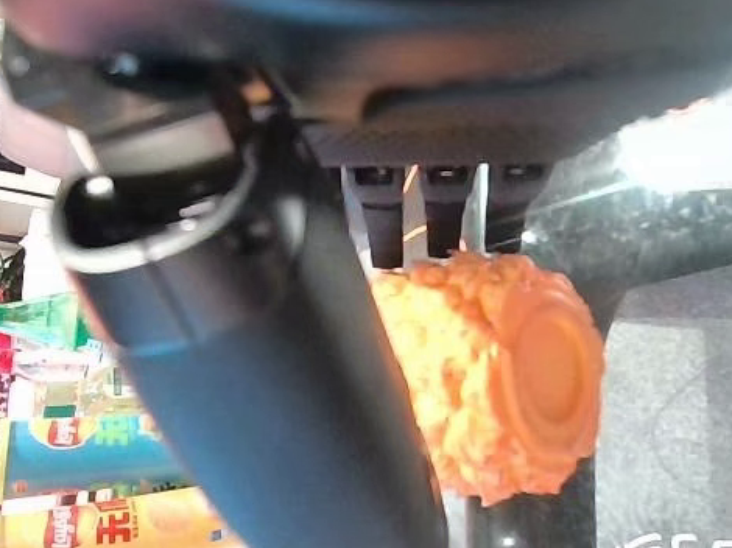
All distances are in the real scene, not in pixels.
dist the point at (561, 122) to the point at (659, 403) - 15.6 centimetres.
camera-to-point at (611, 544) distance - 18.1 centimetres.
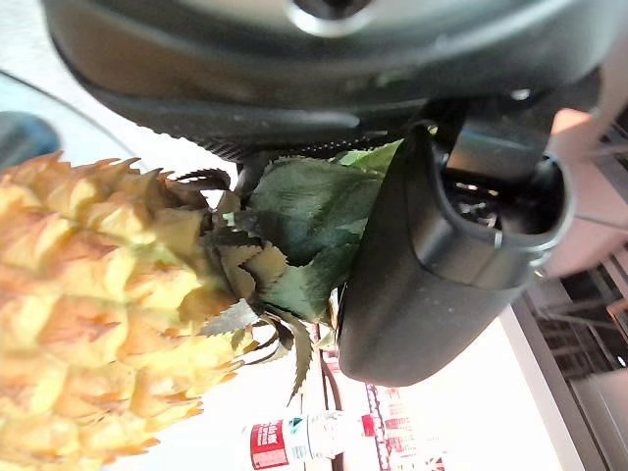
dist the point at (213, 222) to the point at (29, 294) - 4.8 centimetres.
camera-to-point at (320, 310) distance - 8.7 centimetres.
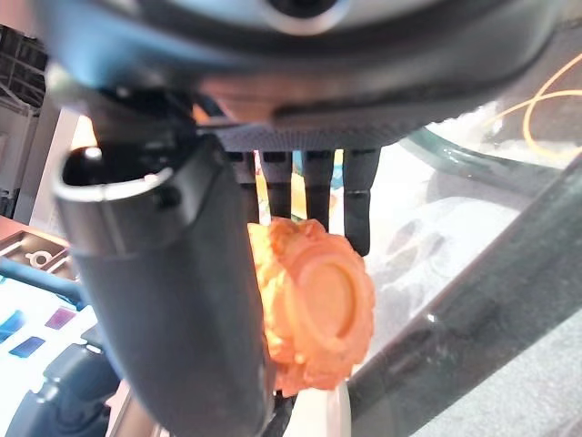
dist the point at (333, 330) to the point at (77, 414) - 32.9 centimetres.
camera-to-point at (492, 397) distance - 18.3 centimetres.
